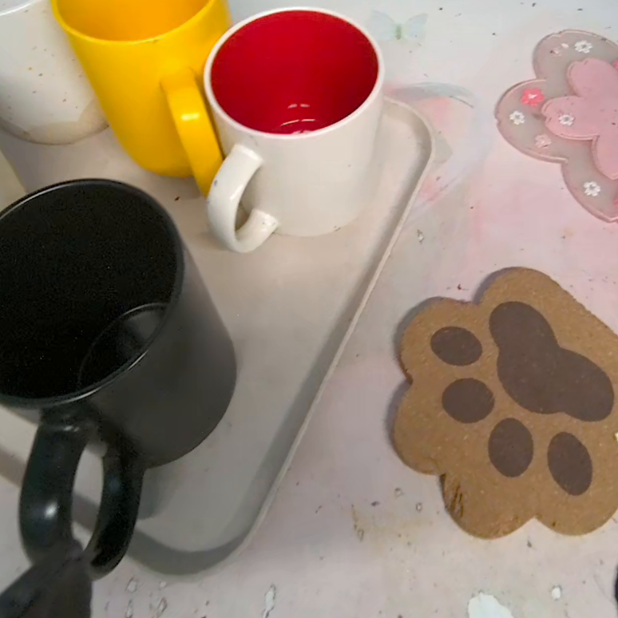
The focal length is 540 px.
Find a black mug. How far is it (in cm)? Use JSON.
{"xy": [80, 326], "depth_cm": 25.4}
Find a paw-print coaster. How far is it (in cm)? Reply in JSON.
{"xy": [522, 399], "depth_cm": 26.0}
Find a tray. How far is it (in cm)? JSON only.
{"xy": [293, 290], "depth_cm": 28.7}
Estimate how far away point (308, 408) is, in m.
0.257
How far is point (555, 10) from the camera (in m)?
0.402
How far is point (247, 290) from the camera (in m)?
0.286
